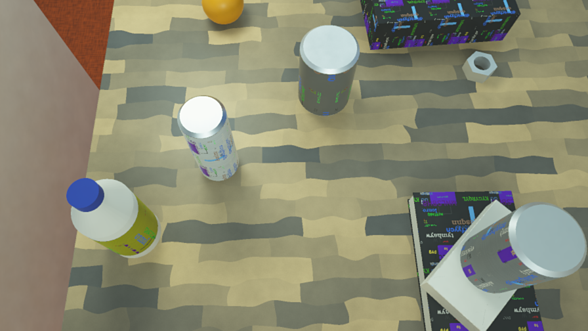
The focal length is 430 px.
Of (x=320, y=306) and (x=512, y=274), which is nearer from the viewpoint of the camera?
(x=512, y=274)

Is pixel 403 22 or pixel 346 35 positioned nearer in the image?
pixel 346 35

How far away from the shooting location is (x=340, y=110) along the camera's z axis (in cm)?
60.8

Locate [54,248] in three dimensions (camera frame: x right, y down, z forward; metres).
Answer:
(-0.578, 0.200, 1.031)

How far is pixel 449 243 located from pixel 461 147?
15.2cm

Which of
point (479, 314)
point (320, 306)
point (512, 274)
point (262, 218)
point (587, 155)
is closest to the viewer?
point (512, 274)

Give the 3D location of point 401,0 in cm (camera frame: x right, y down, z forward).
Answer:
(15.6, -23.8, 62.1)

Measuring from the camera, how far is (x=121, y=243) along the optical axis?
46.5cm

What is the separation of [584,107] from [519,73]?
102 millimetres

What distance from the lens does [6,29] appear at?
87.9 centimetres

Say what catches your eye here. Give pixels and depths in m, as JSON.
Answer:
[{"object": "nut", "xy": [482, 62], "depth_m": 0.641}, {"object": "can", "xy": [524, 249], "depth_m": 0.360}, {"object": "bottle", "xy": [113, 217], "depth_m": 0.428}]

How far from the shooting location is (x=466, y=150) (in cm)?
59.4

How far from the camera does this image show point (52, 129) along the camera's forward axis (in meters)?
1.04

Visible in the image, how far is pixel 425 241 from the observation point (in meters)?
0.52

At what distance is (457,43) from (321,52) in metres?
0.27

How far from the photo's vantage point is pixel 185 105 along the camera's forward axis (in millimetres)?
462

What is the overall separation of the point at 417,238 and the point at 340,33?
0.27 metres

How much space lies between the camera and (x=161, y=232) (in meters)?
0.54
